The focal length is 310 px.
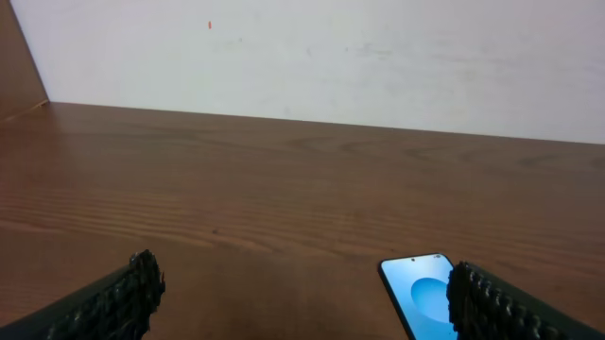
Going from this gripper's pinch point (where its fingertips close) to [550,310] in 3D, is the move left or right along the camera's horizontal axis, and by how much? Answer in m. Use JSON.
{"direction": "right", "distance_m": 0.054}

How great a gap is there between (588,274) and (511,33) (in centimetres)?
40.4

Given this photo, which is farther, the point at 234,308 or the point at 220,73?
the point at 220,73

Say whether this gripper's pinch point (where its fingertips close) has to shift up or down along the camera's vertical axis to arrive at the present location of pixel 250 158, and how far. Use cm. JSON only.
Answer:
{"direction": "up", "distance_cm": 5.3}

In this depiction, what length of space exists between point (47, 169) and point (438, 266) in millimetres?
524

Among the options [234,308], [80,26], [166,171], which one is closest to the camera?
[234,308]

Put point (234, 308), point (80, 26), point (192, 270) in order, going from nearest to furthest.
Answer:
point (234, 308) → point (192, 270) → point (80, 26)

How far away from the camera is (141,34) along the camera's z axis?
1.846ft

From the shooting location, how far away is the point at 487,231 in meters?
0.37

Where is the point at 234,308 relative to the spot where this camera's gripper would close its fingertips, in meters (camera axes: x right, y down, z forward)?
(-0.060, 0.087, 0.172)

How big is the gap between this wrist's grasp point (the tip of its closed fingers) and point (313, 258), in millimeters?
233

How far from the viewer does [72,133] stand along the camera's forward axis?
1.731 ft

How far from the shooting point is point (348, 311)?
27.1 cm

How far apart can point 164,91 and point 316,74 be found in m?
0.31

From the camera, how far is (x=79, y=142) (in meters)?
0.51

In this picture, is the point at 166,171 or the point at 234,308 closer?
the point at 234,308

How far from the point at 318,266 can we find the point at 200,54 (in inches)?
18.15

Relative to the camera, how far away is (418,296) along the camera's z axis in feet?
0.92

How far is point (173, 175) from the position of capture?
436mm

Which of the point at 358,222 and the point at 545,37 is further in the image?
the point at 545,37

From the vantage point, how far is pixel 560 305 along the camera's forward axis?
0.946ft

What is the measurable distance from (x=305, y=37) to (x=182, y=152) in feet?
0.96

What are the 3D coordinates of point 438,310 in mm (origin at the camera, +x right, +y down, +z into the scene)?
(117, 123, 268)

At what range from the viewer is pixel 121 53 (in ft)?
1.91

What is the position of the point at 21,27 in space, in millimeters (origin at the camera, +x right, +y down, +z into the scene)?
(-531, -267, 570)

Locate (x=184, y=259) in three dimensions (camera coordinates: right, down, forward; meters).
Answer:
(-0.122, 0.090, 0.310)

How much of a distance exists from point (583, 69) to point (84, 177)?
2.739 feet
